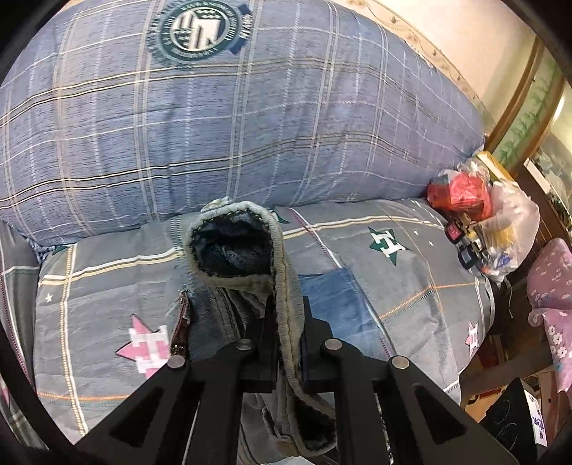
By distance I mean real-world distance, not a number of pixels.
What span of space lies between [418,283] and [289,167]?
333mm

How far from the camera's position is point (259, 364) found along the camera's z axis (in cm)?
7.2

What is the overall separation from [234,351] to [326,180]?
420 millimetres

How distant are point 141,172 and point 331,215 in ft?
1.205

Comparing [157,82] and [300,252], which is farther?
[300,252]

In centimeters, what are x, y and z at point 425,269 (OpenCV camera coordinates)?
(29.4, 5.1, 39.1)

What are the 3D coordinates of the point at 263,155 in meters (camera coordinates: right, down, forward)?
(-0.037, -0.151, 0.347)

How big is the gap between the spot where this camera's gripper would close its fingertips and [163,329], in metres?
0.197

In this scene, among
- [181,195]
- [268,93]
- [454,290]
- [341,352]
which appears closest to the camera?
[341,352]

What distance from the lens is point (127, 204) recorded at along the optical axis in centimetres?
28.6

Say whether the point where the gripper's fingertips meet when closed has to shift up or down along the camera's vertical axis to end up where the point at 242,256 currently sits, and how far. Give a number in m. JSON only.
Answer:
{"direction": "up", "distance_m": 0.029}

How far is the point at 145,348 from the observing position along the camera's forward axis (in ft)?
0.686

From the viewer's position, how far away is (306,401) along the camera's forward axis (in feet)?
0.234

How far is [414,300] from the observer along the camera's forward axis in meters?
0.343

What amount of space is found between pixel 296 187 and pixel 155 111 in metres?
0.295

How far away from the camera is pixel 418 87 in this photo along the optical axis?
0.383 metres

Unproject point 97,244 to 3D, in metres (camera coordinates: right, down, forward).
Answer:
(-0.331, -0.001, 0.282)

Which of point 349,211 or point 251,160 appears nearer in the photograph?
point 251,160

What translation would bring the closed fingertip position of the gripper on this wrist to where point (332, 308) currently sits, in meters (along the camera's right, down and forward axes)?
(0.060, 0.046, 0.138)

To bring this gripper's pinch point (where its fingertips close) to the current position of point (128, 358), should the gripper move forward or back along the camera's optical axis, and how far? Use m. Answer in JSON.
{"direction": "forward", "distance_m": 0.063}

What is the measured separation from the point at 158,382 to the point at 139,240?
32.7 centimetres

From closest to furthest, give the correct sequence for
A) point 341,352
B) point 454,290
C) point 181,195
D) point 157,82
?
point 341,352 → point 157,82 → point 181,195 → point 454,290

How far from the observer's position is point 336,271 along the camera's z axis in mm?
297

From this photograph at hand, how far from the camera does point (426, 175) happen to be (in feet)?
1.926

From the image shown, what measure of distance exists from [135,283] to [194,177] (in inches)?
7.35

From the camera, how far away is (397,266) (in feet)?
1.254
